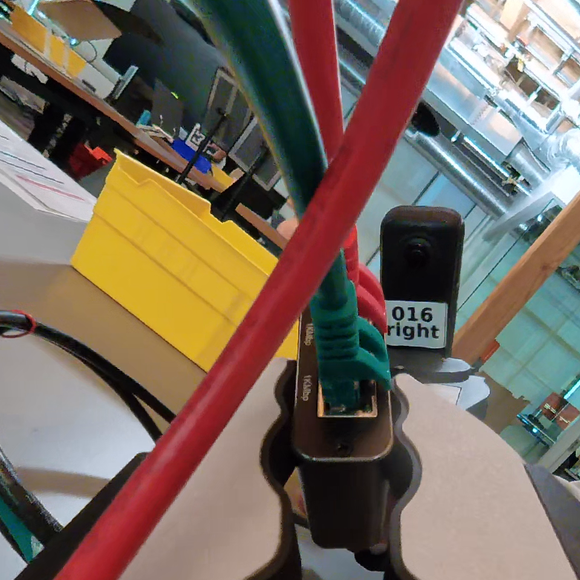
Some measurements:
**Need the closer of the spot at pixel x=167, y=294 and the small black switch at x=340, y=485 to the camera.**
the small black switch at x=340, y=485

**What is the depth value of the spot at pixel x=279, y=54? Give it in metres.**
~0.060 m

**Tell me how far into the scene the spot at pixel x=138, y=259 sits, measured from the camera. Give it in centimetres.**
~44.0 cm

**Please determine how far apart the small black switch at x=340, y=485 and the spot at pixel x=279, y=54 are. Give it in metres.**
~0.078 m

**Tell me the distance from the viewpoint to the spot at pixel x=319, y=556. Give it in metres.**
~0.272 m

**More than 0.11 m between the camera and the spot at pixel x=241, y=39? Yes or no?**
no

